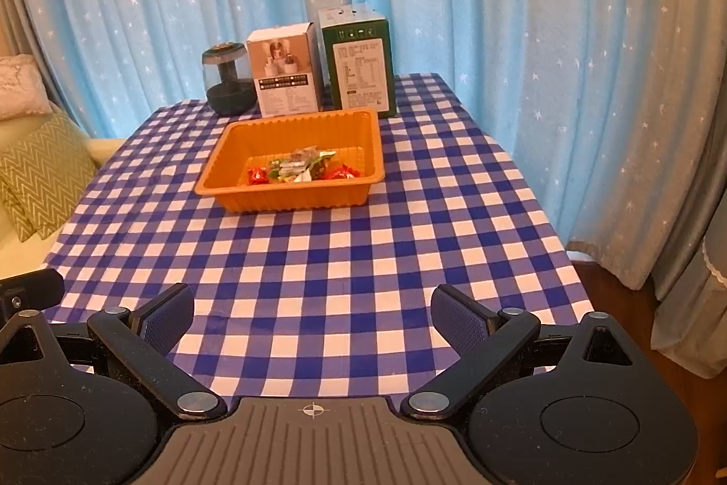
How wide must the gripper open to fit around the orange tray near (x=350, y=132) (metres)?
0.277 metres
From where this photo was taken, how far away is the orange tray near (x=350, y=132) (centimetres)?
69.5 centimetres
